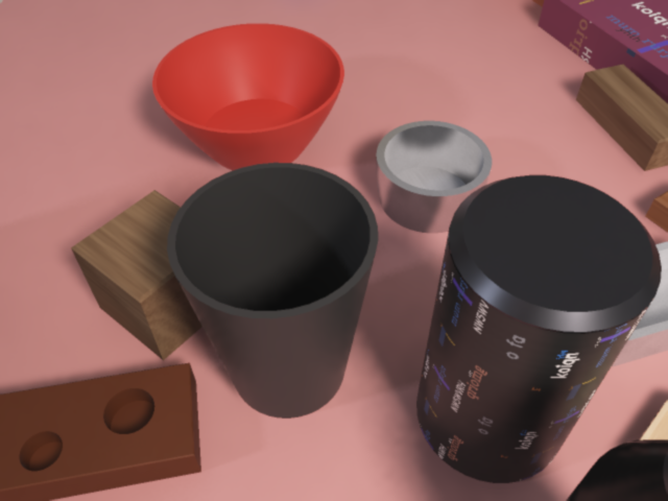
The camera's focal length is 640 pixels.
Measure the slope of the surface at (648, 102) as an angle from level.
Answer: 0°
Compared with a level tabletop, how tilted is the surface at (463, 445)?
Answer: 90°
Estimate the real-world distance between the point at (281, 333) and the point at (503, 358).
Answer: 7.5 cm
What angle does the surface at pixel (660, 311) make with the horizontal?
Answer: 0°
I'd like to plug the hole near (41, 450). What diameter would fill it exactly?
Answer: 1.7 cm
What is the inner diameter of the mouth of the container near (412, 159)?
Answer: 5.6 cm
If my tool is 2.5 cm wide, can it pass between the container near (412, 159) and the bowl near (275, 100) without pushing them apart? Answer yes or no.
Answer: yes
